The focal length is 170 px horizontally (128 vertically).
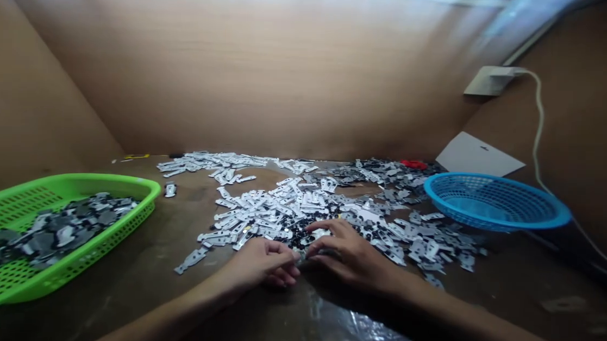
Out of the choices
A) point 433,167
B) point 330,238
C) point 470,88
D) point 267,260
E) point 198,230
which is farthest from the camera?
point 433,167

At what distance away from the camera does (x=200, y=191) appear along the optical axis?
0.455 m

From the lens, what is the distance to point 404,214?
45.2 cm

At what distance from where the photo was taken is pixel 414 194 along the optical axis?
20.98 inches

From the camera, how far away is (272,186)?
506 mm

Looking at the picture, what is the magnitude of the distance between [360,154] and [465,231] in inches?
16.16

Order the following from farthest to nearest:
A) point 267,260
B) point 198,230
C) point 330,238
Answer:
point 198,230 > point 330,238 > point 267,260

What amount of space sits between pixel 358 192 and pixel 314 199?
0.141 meters

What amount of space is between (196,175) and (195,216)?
201 mm

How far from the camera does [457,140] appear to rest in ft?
2.055

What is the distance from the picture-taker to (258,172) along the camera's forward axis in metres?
0.564

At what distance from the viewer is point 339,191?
0.510 meters

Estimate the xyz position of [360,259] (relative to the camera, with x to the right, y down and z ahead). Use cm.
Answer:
(7.4, 15.5, 24.0)

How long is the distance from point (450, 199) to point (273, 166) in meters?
0.546

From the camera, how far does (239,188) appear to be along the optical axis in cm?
47.8

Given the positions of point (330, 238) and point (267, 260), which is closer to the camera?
point (267, 260)

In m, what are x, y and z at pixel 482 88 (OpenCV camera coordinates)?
(0.503, -0.307, 0.492)

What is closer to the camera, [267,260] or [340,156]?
[267,260]

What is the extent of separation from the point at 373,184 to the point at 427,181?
0.140 metres

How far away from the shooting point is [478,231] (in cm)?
42.8

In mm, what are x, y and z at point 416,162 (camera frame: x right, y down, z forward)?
(420, -41, 662)

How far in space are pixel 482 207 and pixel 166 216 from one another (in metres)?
0.790
